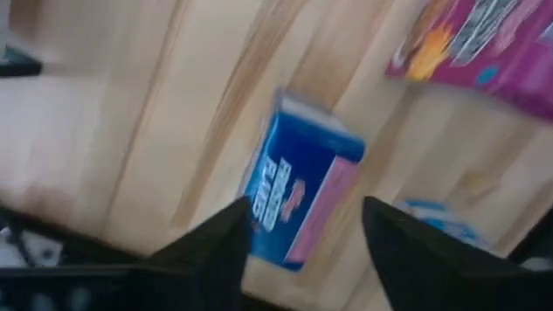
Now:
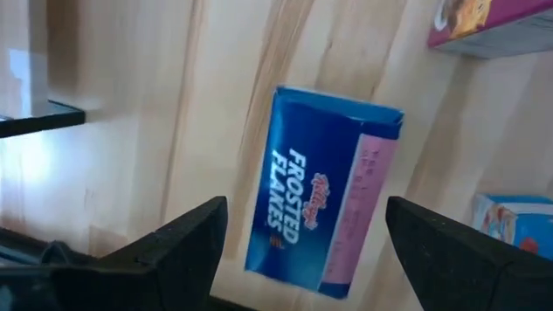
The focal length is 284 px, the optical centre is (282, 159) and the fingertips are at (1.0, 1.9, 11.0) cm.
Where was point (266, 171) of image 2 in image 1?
[258, 170]
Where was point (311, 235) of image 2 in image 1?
[284, 225]
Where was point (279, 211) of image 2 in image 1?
[263, 204]
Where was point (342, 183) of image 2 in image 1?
[315, 190]
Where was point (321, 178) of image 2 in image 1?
[299, 184]
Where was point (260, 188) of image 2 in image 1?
[250, 182]
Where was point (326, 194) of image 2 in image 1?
[301, 196]
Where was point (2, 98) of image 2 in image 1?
out of view
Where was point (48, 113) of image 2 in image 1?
[4, 59]
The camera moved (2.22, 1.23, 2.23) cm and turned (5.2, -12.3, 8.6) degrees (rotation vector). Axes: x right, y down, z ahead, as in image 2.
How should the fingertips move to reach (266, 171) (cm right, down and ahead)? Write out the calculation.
Match in image 1: (258, 170)
Lens distortion: small
Without the rotation = (258, 170) rotated by (-5.2, 12.3, -8.6) degrees = (323, 195)
Shift in x = 323 - 266 = 57 px
Pixels from centre = 323 - 282 = 41 px
Depth = (focal length * move right - pixels from centre * move ahead) / shift = (284 * 2.22 - 41 * 2.23) / 57 = (630.48 - 91.43) / 57 = 539.05 / 57 = 9.5 cm
Right of the camera = (x - centre x) * depth / focal length = (266 - 282) * 9.5 / 284 = -0.5 cm
Down from the camera = (y - centre y) * depth / focal length = (171 - 159) * 9.5 / 284 = 0.4 cm
From the fingertips = (right, down, depth) - fingertips = (-0.5, 0.4, 9.5) - (1.0, 1.9, 11.0) = (-1.5, -1.5, -1.5) cm
Would the fingertips close on that exact spot? no
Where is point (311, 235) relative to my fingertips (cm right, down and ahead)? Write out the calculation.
Match in image 1: (284, 225)
Lens distortion: small
Without the rotation = (284, 225) rotated by (-5.2, 12.3, -8.6) degrees = (359, 249)
Shift in x = 359 - 311 = 48 px
Pixels from centre = 359 - 282 = 77 px
Depth = (focal length * move right - pixels from centre * move ahead) / shift = (284 * 2.22 - 77 * 2.23) / 48 = (630.48 - 171.71) / 48 = 458.77 / 48 = 9.6 cm
Right of the camera = (x - centre x) * depth / focal length = (311 - 282) * 9.6 / 284 = 1.0 cm
Down from the camera = (y - centre y) * depth / focal length = (235 - 159) * 9.6 / 284 = 2.6 cm
From the fingertips = (right, down, depth) - fingertips = (1.0, 2.6, 9.6) - (1.0, 1.9, 11.0) = (0.0, 0.7, -1.4) cm
Would the fingertips close on that exact spot? yes
